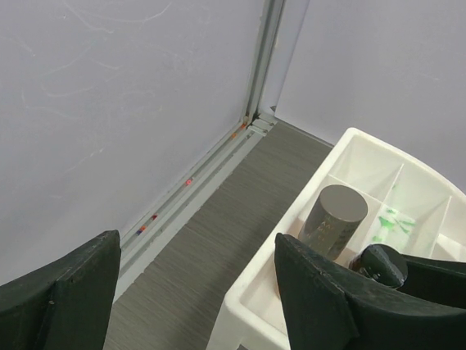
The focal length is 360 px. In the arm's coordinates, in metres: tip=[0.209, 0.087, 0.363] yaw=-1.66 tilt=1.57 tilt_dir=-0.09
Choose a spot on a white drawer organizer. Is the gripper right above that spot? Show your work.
White drawer organizer: at (425, 219)
Spot straight below the gripper: below the image
Offset right in the image ≈ 0.231 m
Offset up in the image ≈ 0.122 m
Image right, in the arm's axes = (cos(yaw), sin(yaw)) = (cos(-1.66), sin(-1.66)) = (-0.089, -0.996)
Image up, in the arm's axes = (-sin(yaw), cos(yaw)) = (0.996, -0.089)
Move = offset right * image right + offset up * image up = 0.231 * (-0.089, -0.996) + 0.122 * (0.996, -0.089) = (0.101, -0.241) m
Goal = tip + move = (0.209, 0.087) + (0.101, -0.241) = (0.310, -0.154) m
Length of the move = sqrt(0.101^2 + (-0.241)^2) = 0.261 m
Lined up (within 0.02 m)? 0.261 >= 0.02, so no
